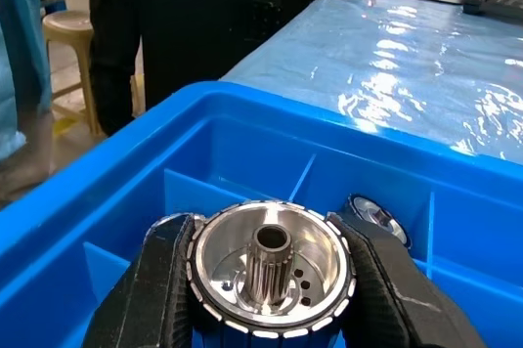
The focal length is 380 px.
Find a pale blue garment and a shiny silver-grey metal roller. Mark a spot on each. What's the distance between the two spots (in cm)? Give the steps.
Pale blue garment: pixel (416, 66), depth ≈ 42.6 cm
Shiny silver-grey metal roller: pixel (271, 273), depth ≈ 7.3 cm
Offset in the image plane ≈ 26.3 cm
Depth offset = 42.6 - 7.3 = 35.3 cm
Total distance = sqrt(offset in the image plane^2 + depth offset^2) = sqrt(26.3^2 + 35.3^2) = 44.0 cm
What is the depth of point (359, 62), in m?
0.419
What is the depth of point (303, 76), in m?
0.365
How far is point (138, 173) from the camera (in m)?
0.155
